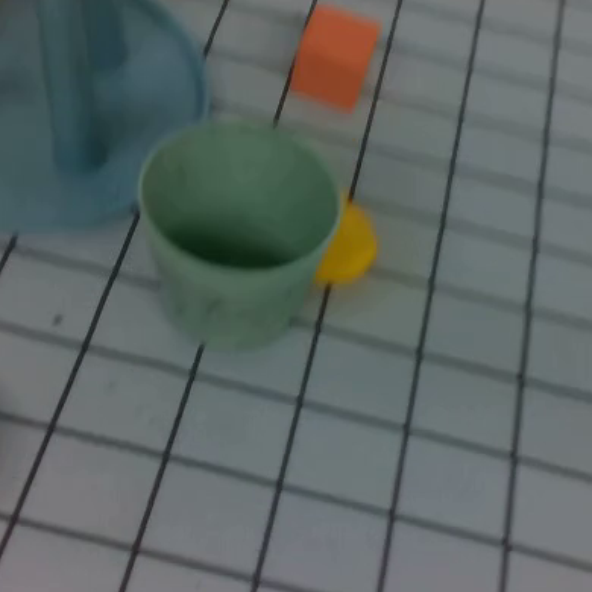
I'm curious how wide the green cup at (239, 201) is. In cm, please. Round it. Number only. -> 7
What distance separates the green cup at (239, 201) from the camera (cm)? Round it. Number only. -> 40
